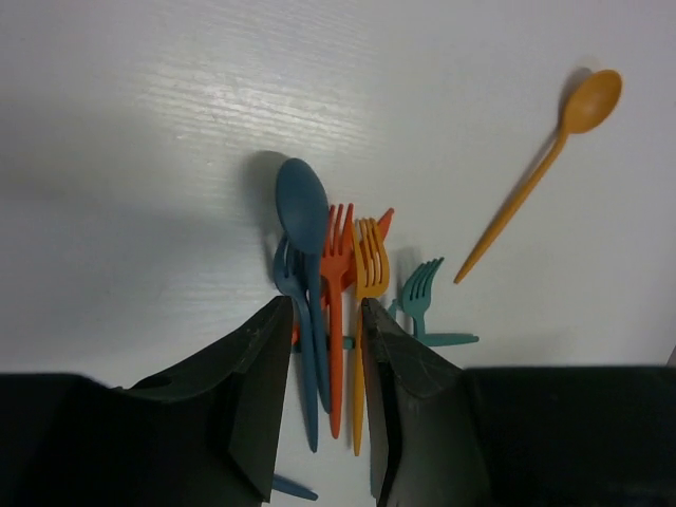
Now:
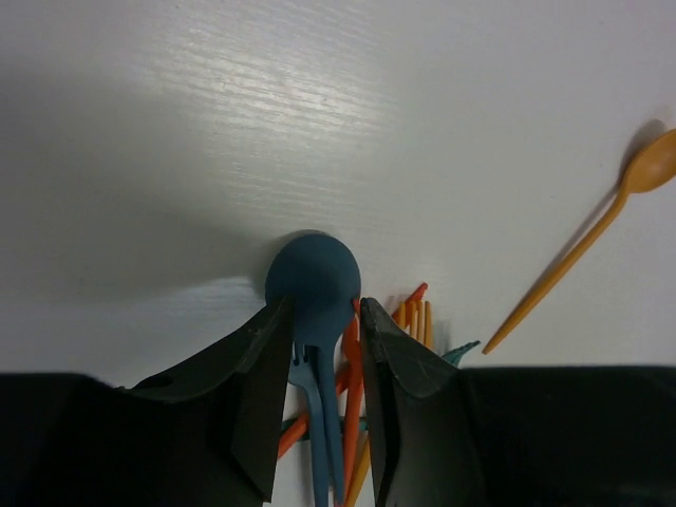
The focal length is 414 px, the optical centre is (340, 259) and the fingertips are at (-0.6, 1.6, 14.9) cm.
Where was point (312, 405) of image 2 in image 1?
[301, 315]
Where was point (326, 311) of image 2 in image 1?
[310, 230]
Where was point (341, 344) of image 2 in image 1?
[322, 260]
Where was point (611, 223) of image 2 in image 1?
[553, 162]
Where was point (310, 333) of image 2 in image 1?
[293, 243]
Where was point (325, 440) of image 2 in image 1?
[314, 354]
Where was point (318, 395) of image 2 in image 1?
[305, 303]
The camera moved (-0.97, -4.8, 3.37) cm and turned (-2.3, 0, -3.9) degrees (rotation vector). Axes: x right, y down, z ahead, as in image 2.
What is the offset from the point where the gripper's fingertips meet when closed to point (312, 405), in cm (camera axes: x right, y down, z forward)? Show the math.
Same point in image 1: (301, 315)
Lens distortion: small
With the camera's turn undone = (301, 315) rotated by (2.3, 0, 3.9) degrees = (298, 295)
Disparity in y = 295 - 405 = -110 px
Pixels from centre = 295 - 259 = 36 px
Depth = (focal length * move down - pixels from centre * move ahead) / disparity = (414 * (-4.8) - 36 * 3.37) / (-110) = (-1987.2 - 121.32) / (-110) = -2108.52 / (-110) = 19.2 cm
Right of the camera = (x - centre x) * depth / focal length = (312 - 340) * 19.2 / 414 = -1.3 cm
Down from the camera = (y - centre y) * depth / focal length = (405 - 259) * 19.2 / 414 = 6.8 cm
Offset = (right, down, depth) - fingertips = (-1.3, 6.8, 19.2) - (-0.6, 1.6, 14.9) = (-0.7, 5.2, 4.3) cm
Would the fingertips close on that exact spot? no
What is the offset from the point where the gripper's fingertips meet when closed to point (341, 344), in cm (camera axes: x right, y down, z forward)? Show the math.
Same point in image 1: (322, 260)
Lens distortion: small
With the camera's turn undone = (322, 260) rotated by (2.3, 0, 3.9) degrees = (323, 242)
Disparity in y = 242 - 344 = -102 px
Pixels from centre = 242 - 259 = -17 px
Depth = (focal length * move down - pixels from centre * move ahead) / disparity = (414 * (-4.8) - (-17) * 3.37) / (-102) = (-1987.2 - (-57.29)) / (-102) = -1929.91 / (-102) = 18.9 cm
Right of the camera = (x - centre x) * depth / focal length = (341 - 340) * 18.9 / 414 = 0.0 cm
Down from the camera = (y - centre y) * depth / focal length = (344 - 259) * 18.9 / 414 = 3.9 cm
Offset = (right, down, depth) - fingertips = (0.0, 3.9, 18.9) - (-0.6, 1.6, 14.9) = (0.6, 2.3, 4.0) cm
Would the fingertips close on that exact spot? no
